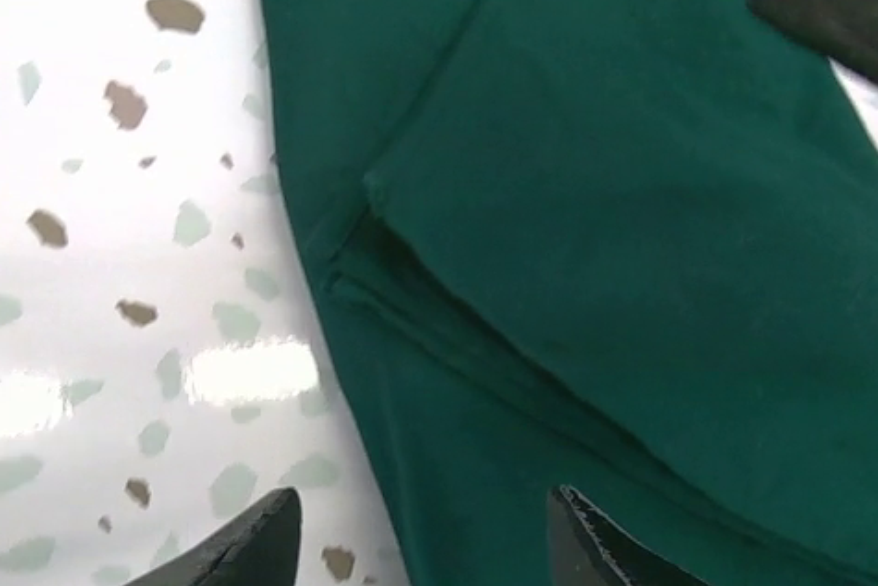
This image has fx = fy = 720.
> Would you need to slide right to line up with the green cloth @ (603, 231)? (yes/no)
Yes.
> How far should the end effector advance along its axis to be level with the green cloth?
About 0.141 metres.
